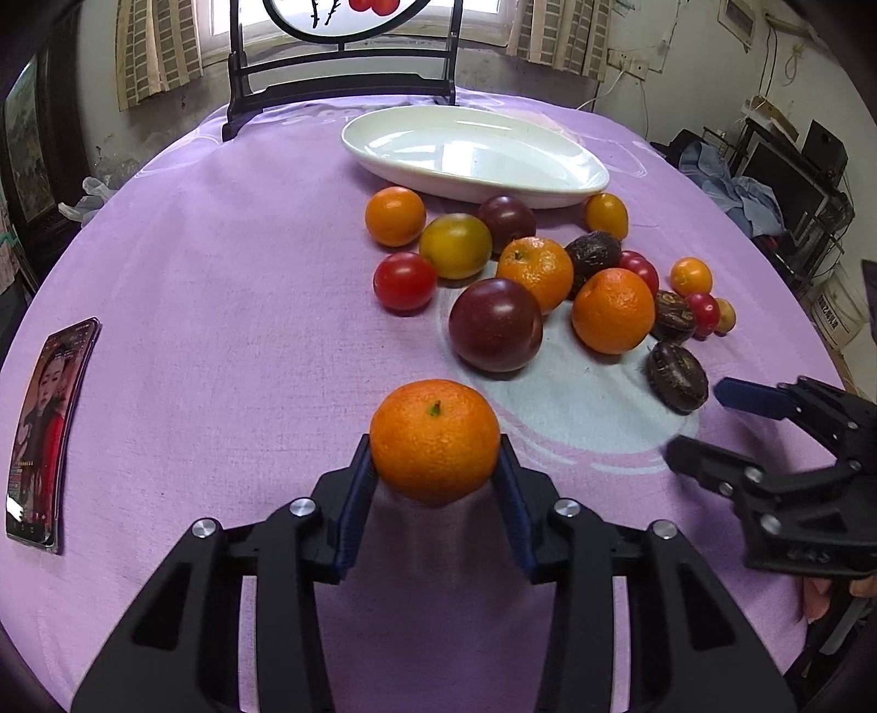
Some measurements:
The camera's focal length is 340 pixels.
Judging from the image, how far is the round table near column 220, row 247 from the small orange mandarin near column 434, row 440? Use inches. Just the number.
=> 8.0
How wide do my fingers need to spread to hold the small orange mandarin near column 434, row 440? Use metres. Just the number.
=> 0.042
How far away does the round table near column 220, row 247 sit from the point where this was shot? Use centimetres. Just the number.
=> 19.0
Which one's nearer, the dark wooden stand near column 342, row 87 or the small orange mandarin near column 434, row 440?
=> small orange mandarin
